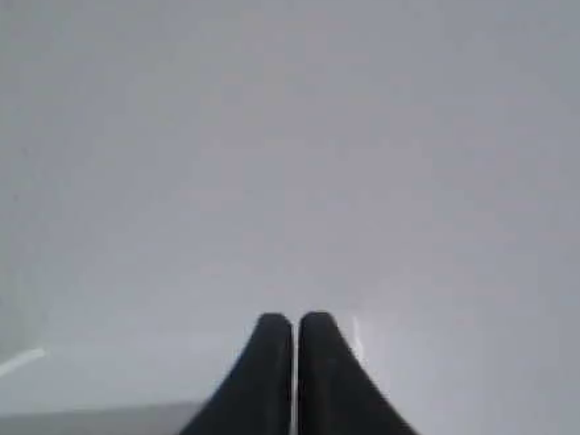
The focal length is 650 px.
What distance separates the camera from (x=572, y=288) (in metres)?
0.652

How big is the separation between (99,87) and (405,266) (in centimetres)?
38.2

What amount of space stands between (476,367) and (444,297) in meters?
0.077

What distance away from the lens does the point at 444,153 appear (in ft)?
2.175

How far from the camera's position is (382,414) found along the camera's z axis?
0.275 ft

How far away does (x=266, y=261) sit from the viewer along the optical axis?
0.697 m

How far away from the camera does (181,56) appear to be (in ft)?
2.275

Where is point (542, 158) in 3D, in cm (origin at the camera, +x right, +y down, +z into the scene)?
(25.4, -5.9, 64.9)

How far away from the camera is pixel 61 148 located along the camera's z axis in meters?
0.721

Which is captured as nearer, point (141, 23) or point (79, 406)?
point (79, 406)

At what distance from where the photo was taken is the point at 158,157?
2.316ft

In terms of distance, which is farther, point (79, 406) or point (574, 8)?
point (574, 8)

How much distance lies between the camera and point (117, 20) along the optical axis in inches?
27.53

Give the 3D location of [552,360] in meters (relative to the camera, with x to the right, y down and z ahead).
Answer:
(0.263, 0.143, 0.658)

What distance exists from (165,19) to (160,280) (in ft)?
0.925

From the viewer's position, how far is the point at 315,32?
0.671m

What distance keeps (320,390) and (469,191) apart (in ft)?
1.964

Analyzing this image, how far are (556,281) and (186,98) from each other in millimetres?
427

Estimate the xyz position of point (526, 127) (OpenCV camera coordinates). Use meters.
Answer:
(0.239, -0.091, 0.649)

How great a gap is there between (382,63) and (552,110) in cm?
17.6
